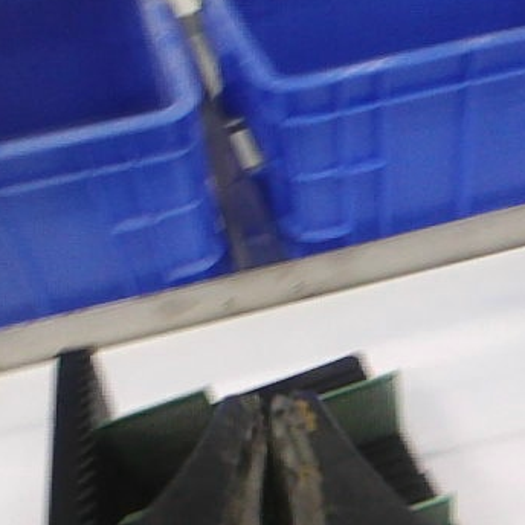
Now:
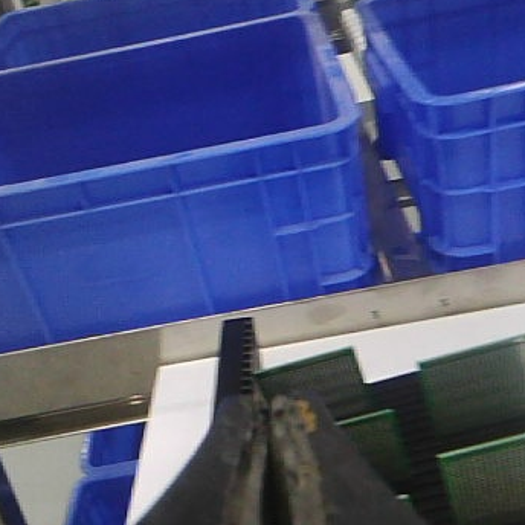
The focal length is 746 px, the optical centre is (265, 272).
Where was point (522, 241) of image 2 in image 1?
[376, 220]
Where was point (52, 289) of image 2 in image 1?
out of view
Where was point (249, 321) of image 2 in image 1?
[86, 352]
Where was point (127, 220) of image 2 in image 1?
out of view
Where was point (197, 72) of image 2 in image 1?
[13, 19]
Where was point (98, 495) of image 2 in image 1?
out of view
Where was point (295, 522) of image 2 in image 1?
on the gripper
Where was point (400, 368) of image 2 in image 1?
[256, 368]
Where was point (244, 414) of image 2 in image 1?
on the gripper
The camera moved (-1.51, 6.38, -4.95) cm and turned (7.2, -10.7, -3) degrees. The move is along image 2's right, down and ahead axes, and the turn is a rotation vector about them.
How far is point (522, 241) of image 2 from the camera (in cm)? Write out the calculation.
Same point in image 1: (376, 220)
Lens distortion: small
Without the rotation = (376, 220) rotated by (-7.2, 10.7, 3) degrees = (525, 324)
Parallax in y = 324 − 241 = 83 px
Pixels from centre = 324 − 272 = 52 px
Depth = (focal length × move down − pixels from centre × move ahead) ÷ parallax = (746 × 6.38 − 52 × (-4.95)) ÷ 83 = (4759.48 − (-257.4)) ÷ 83 = 5016.88 ÷ 83 = 60.4 cm
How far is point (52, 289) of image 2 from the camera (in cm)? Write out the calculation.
Same point in image 1: out of view, so can't triangulate
Depth ≈ 60.4 cm
